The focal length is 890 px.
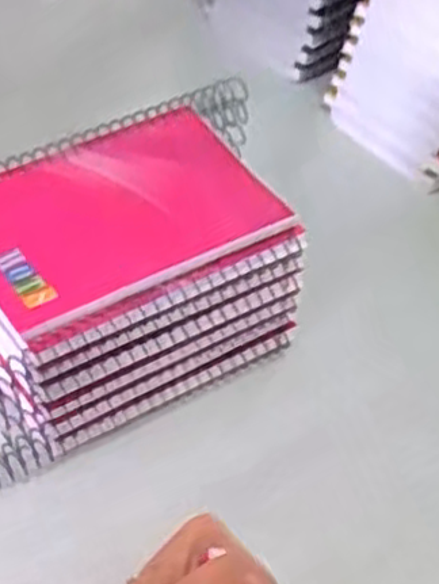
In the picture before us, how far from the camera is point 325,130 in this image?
0.536m

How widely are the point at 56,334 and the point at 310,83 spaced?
0.292 metres

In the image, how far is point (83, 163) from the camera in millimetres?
386

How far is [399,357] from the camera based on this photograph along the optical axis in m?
0.434

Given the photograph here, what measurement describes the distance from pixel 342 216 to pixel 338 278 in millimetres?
42

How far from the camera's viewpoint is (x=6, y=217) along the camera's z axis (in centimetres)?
35.9

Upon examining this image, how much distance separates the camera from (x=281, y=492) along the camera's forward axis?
0.379 m

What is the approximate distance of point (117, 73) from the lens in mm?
567

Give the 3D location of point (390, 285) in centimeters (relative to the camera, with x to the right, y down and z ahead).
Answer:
(8.4, -0.2, 46.2)

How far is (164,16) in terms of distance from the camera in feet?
1.881

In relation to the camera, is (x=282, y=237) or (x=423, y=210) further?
(x=423, y=210)

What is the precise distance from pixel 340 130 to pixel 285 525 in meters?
0.256

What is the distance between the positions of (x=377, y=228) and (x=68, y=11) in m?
0.258

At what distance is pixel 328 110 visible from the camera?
0.547 metres

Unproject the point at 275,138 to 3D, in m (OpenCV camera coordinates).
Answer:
(0.029, -0.080, 0.508)

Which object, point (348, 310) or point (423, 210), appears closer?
point (348, 310)

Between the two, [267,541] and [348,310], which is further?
[348,310]

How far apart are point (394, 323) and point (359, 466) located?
8.4 cm

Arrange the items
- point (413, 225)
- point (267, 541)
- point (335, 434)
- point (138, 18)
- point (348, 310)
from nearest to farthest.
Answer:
point (267, 541)
point (335, 434)
point (348, 310)
point (413, 225)
point (138, 18)

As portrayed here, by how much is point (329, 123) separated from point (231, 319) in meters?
0.195

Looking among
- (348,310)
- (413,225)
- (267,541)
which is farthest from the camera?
(413,225)

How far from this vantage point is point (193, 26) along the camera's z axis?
585 millimetres

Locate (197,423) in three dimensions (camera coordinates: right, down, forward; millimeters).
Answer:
(-10, 59, 397)
